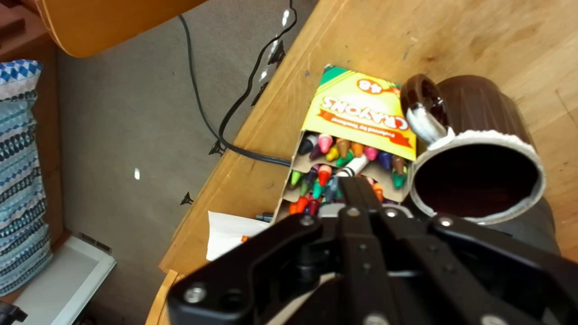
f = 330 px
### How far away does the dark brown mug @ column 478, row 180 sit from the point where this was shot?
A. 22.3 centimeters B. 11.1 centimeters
A. 22.3 centimeters

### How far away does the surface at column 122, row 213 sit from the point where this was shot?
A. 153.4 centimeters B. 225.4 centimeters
B. 225.4 centimeters

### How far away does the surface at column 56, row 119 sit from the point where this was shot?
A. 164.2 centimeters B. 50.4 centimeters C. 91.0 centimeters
A. 164.2 centimeters

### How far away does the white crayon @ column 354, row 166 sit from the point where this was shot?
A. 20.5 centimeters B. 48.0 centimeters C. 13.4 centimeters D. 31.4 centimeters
A. 20.5 centimeters

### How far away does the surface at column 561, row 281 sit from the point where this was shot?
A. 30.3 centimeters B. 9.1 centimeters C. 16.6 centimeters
B. 9.1 centimeters

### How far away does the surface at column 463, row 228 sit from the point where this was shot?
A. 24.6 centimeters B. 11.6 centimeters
B. 11.6 centimeters

